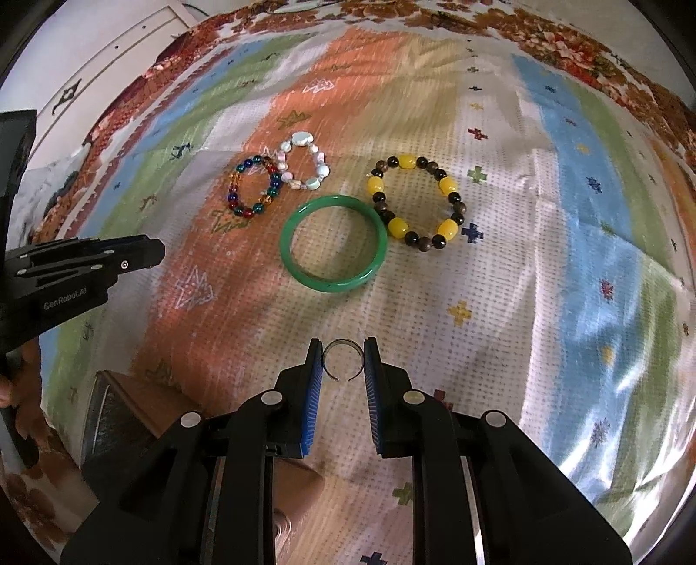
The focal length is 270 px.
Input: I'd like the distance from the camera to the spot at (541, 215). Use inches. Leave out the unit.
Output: 6.6
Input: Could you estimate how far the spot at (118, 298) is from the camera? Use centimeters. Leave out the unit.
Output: 19.1
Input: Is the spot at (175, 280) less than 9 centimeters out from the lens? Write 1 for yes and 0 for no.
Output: 0
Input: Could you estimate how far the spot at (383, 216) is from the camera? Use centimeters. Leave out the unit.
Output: 18.1
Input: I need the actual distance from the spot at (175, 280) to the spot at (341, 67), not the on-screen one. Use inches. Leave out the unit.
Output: 13.3
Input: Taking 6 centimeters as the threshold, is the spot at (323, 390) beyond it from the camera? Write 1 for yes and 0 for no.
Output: 1
